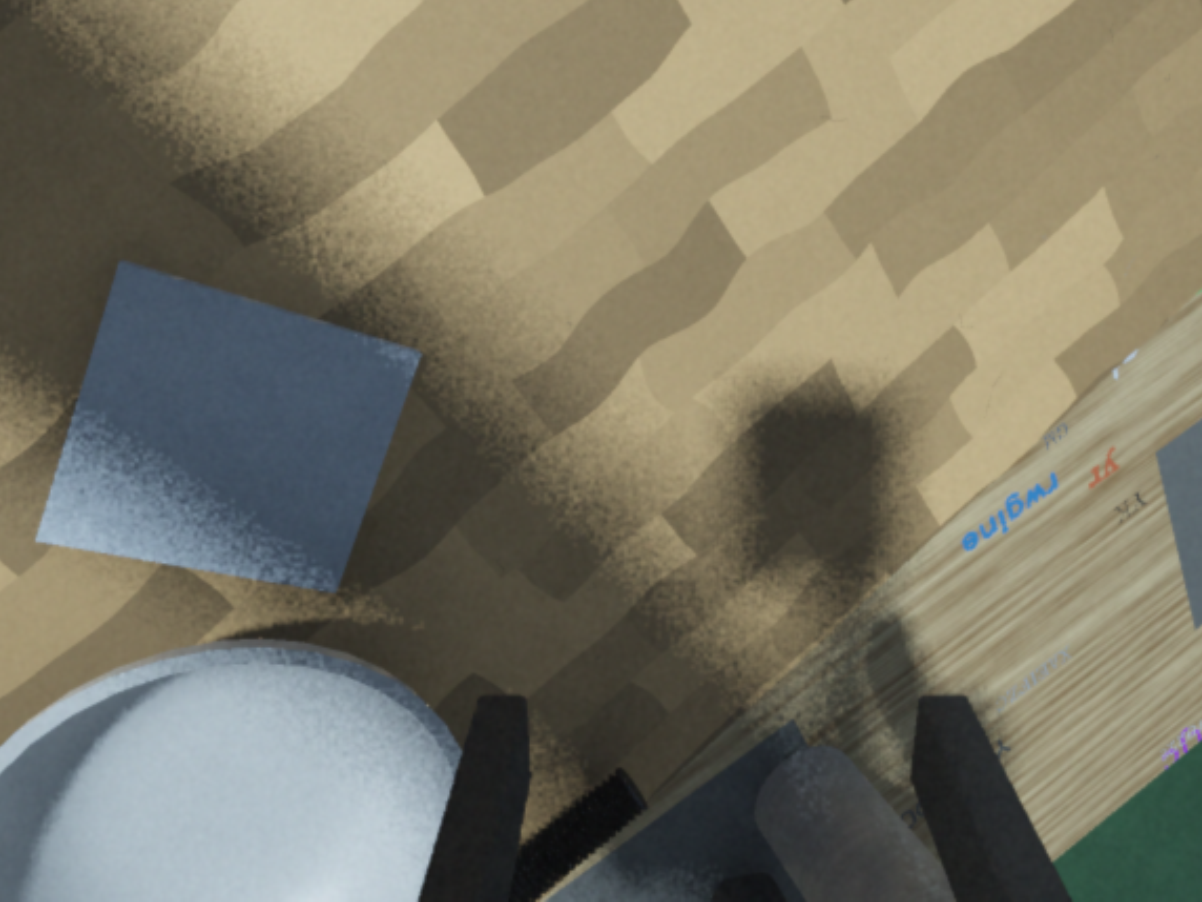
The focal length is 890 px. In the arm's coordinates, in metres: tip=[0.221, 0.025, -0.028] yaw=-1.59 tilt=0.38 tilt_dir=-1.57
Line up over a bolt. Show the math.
Bolt: at (574, 835)
Spot straight below the gripper: (600, 563)
Gap right in the picture ~ -0.012 m
Gap up in the picture ~ -0.060 m
Picture right, in the arm's axes = (cos(yaw), sin(yaw)) = (cos(-1.59), sin(-1.59)) = (-0.019, -1.000)
Picture up, in the arm's axes = (-sin(yaw), cos(yaw)) = (1.000, -0.019)
Move = gap right * picture right + gap up * picture up = -0.012 * (-0.019, -1.000) + (-0.060) * (1.000, -0.019) = (-0.060, 0.013) m
Goal = tip + move = (0.221, 0.025) + (-0.060, 0.013) = (0.161, 0.038) m
Length of the move = sqrt((-0.060)**2 + 0.013**2) = 0.061 m
Lined up already (within 0.02 m)? 0.061 >= 0.02, so no
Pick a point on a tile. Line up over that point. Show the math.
Tile: at (225, 434)
Spot straight below the gripper: (600, 563)
Gap right in the picture ~ -0.070 m
Gap up in the picture ~ 0.042 m
Picture right, in the arm's axes = (cos(yaw), sin(yaw)) = (cos(-1.59), sin(-1.59)) = (-0.019, -1.000)
Picture up, in the arm's axes = (-sin(yaw), cos(yaw)) = (1.000, -0.019)
Move = gap right * picture right + gap up * picture up = -0.070 * (-0.019, -1.000) + 0.042 * (1.000, -0.019) = (0.043, 0.069) m
Goal = tip + move = (0.221, 0.025) + (0.043, 0.069) = (0.264, 0.094) m
Length of the move = sqrt(0.043**2 + 0.069**2) = 0.081 m
Lined up already (within 0.02 m)? 0.081 >= 0.02, so no
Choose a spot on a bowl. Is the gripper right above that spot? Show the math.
Bowl: at (206, 787)
Spot straight below the gripper: (600, 563)
Gap right in the picture ~ -0.083 m
Gap up in the picture ~ -0.030 m
Picture right, in the arm's axes = (cos(yaw), sin(yaw)) = (cos(-1.59), sin(-1.59)) = (-0.019, -1.000)
Picture up, in the arm's axes = (-sin(yaw), cos(yaw)) = (1.000, -0.019)
Move = gap right * picture right + gap up * picture up = -0.083 * (-0.019, -1.000) + (-0.030) * (1.000, -0.019) = (-0.028, 0.084) m
Goal = tip + move = (0.221, 0.025) + (-0.028, 0.084) = (0.193, 0.109) m
Length of the move = sqrt((-0.028)**2 + 0.084**2) = 0.089 m
Lined up (within 0.02 m)? 0.089 >= 0.02, so no
